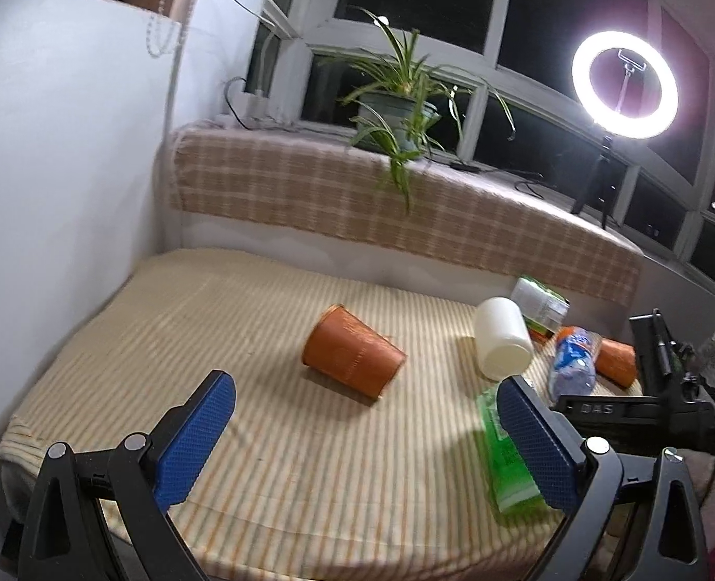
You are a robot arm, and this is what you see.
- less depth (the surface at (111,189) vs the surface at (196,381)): the surface at (196,381)
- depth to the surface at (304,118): 112.8cm
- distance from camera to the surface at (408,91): 49.5cm
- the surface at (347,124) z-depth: 114.0cm
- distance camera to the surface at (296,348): 35.6cm
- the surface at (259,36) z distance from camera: 73.1cm
